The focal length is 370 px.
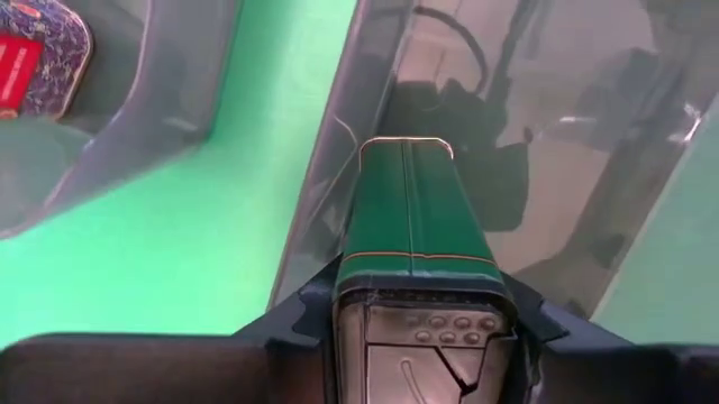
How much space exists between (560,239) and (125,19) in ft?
0.68

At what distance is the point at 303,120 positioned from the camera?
15.6 centimetres

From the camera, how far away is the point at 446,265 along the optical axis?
0.07 metres

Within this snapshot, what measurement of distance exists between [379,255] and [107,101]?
0.489 feet

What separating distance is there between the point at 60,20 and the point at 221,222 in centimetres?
9.7

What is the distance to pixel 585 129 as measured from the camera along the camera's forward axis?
0.492 ft

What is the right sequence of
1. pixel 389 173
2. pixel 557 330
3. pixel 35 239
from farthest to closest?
pixel 35 239
pixel 389 173
pixel 557 330

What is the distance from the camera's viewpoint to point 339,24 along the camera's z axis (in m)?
0.15

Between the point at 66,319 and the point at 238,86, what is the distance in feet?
0.50

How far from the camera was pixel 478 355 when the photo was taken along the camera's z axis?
6.5 cm

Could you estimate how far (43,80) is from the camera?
0.14 metres

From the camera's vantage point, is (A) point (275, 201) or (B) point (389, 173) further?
(A) point (275, 201)

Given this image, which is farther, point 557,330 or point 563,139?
point 563,139

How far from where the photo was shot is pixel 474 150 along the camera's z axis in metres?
0.15

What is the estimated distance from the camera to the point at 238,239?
170 mm

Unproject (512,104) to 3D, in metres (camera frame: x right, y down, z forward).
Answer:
(0.061, -0.042, 0.148)

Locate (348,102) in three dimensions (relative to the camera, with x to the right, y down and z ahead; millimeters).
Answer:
(-6, -42, 148)

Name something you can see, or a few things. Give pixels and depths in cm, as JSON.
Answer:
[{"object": "dark green rectangular spice tin", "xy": [410, 213], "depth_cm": 8.5}]
